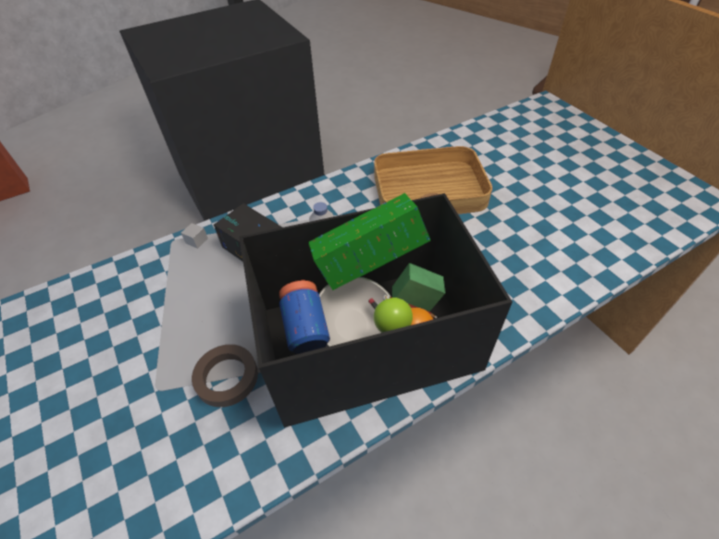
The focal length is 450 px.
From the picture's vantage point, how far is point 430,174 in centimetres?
120.7

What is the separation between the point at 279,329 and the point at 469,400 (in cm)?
90.3

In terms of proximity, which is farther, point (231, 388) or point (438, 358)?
point (231, 388)

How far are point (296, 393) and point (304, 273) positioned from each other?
0.863 ft

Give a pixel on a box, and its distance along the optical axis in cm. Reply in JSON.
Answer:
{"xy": [369, 241], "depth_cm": 73.3}

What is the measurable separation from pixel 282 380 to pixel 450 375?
318 millimetres

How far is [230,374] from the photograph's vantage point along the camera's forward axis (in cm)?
84.5

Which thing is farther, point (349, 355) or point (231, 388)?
point (231, 388)

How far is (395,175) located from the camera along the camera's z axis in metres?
1.208

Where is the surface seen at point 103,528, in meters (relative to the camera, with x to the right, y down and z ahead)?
(-0.391, 0.395, 0.687)

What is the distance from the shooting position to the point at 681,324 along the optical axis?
1714 millimetres

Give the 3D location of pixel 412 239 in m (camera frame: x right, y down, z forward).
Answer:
(0.089, -0.050, 0.751)

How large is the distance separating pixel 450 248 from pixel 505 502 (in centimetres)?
92.4

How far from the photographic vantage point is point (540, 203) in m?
1.126

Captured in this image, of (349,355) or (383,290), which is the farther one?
(383,290)

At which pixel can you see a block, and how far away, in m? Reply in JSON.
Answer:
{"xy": [419, 287], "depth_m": 0.772}

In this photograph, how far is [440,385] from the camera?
81.9 cm

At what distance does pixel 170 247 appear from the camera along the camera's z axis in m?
1.062

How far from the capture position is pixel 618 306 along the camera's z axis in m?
1.587

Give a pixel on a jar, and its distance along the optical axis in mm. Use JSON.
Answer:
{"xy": [303, 317], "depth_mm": 682}
